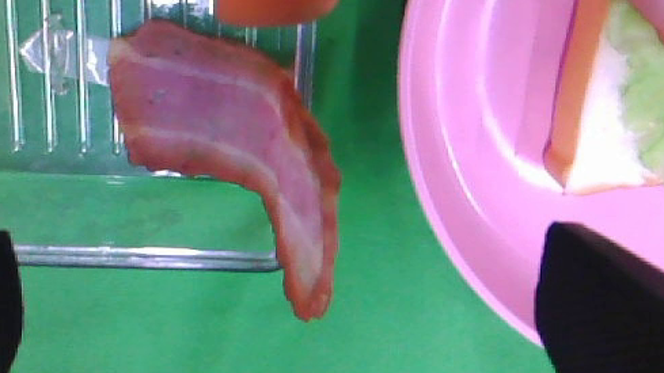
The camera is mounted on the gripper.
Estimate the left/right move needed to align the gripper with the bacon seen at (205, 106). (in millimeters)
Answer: 22mm to the left, more or less.
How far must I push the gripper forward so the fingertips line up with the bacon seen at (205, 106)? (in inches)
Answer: I'd say 4.0in.
